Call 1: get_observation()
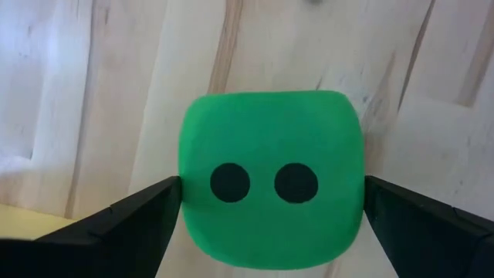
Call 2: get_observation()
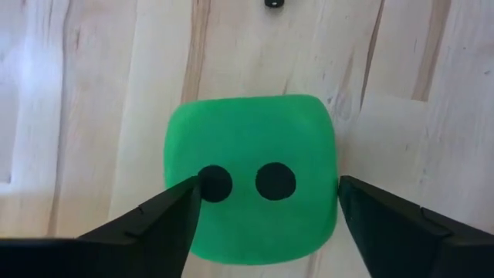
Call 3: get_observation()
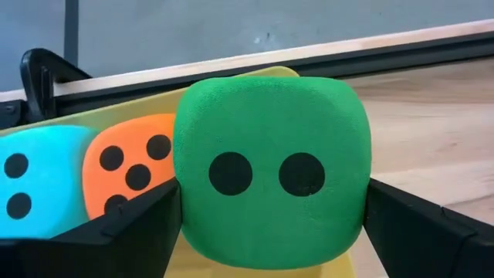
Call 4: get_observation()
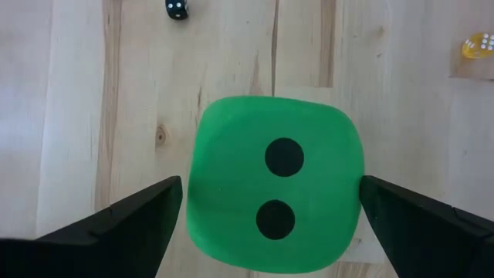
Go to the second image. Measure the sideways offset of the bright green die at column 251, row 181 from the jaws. left 1 cm
